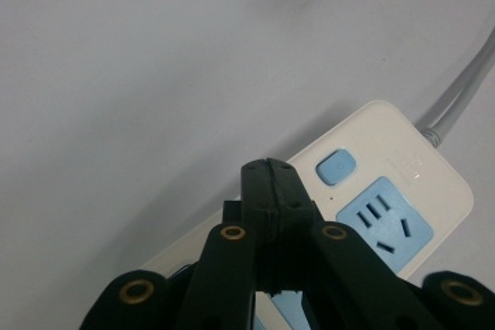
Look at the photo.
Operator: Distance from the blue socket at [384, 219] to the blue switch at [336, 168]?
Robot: about 30 millimetres
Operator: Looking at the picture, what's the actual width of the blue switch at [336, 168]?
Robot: about 12 millimetres
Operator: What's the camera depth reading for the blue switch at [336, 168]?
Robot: about 135 millimetres
